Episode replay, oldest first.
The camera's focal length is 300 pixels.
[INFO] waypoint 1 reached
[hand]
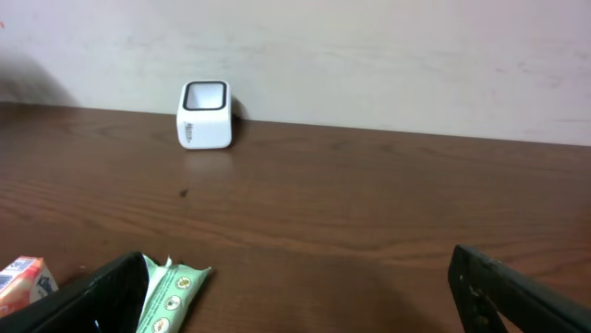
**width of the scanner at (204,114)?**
8.6 centimetres

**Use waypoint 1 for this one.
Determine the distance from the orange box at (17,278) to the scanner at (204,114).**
31.4 centimetres

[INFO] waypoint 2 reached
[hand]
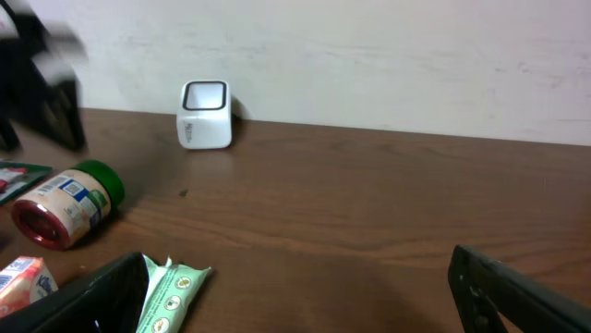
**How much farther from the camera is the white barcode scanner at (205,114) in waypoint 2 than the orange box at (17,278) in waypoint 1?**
26.3 centimetres

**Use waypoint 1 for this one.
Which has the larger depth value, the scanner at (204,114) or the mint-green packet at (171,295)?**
the scanner

